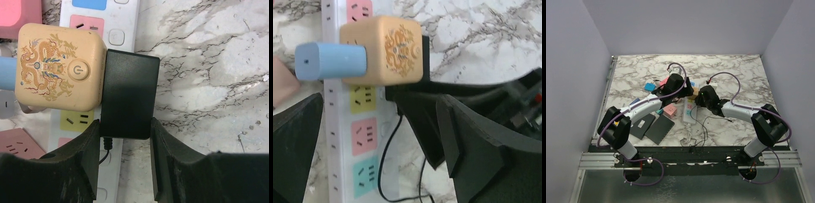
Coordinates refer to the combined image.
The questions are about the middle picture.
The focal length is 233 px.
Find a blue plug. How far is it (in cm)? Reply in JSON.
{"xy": [330, 61], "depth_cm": 16.6}
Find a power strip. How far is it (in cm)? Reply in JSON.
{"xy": [355, 7], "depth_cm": 21.5}
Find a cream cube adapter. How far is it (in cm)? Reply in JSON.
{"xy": [387, 51], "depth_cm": 18.1}
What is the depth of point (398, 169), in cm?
30.8
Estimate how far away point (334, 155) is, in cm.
22.5
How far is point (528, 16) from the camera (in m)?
0.447
